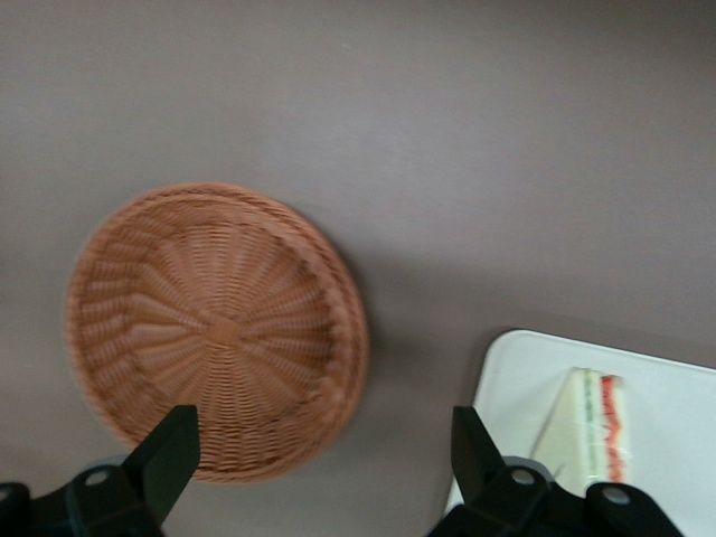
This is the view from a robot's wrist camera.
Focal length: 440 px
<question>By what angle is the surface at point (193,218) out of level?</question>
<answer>58°</answer>
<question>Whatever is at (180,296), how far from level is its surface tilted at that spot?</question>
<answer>5°</answer>
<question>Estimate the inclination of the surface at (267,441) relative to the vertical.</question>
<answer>34°</answer>
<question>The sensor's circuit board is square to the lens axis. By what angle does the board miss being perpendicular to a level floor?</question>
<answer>80°</answer>
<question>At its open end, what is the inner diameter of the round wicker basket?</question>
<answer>0.273 m</answer>
